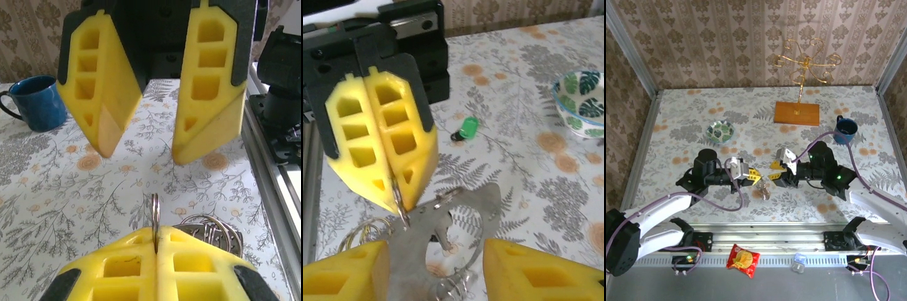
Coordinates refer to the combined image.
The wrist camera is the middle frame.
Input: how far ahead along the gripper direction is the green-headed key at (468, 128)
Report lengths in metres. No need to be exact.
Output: Projected onto the approach axis, the distance from the fingertips to the green-headed key at (468, 128) comes to 0.31 m.
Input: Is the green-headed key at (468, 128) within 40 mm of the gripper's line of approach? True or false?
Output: false
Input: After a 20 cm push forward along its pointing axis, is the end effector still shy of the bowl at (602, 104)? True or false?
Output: true
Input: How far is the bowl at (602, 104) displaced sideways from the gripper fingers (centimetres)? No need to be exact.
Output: The lateral offset of the bowl at (602, 104) from the gripper fingertips is 26 cm to the right.
